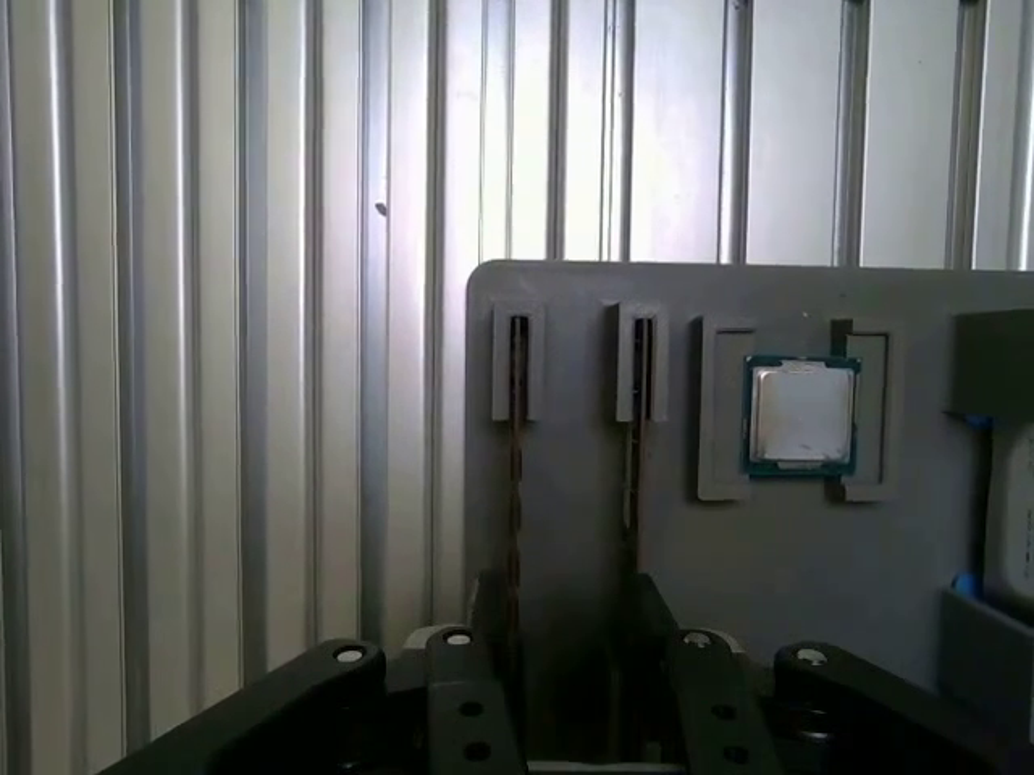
Is the grey parts tray at [766, 561] closer to the image's left edge than to its right edge? -> no
Which vertical edge of the picture, left or right, is nearest to the square silver processor? -> right
